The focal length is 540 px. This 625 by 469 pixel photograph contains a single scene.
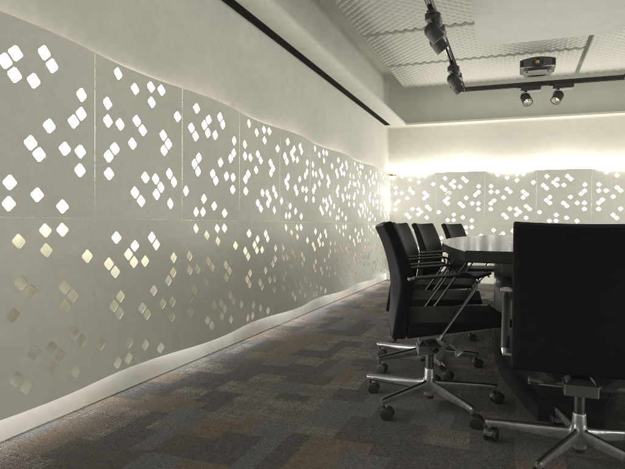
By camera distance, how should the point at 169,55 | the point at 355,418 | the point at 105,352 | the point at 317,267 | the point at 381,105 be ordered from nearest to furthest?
the point at 355,418 < the point at 105,352 < the point at 169,55 < the point at 317,267 < the point at 381,105

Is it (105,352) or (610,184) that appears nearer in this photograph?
(105,352)

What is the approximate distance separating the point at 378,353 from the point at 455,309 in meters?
0.85

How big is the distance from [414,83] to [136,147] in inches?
199

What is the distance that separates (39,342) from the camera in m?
1.89

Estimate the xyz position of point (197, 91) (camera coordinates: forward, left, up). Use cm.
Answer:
(292, 62, 77)

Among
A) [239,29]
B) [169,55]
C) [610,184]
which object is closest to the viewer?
[169,55]

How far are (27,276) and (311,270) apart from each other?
9.03 feet

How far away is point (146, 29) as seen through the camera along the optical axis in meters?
2.51

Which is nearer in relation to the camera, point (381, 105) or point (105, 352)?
point (105, 352)

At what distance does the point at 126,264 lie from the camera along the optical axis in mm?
2304

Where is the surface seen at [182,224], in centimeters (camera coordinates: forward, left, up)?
(270, 65, 5)

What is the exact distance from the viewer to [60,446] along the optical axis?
5.88 ft

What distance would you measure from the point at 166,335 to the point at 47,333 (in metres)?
0.74

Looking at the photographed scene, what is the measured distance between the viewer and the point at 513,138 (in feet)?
22.1

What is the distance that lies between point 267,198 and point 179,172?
39.0 inches

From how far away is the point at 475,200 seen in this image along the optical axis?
6772 millimetres

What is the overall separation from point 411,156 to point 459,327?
539cm

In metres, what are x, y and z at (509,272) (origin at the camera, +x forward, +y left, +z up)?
(2.52, -0.92, -0.17)

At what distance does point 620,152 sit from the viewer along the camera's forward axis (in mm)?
6329

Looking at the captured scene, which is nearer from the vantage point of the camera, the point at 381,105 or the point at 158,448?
the point at 158,448

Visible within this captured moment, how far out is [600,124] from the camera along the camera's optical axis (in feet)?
21.0

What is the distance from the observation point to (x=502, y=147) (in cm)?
678
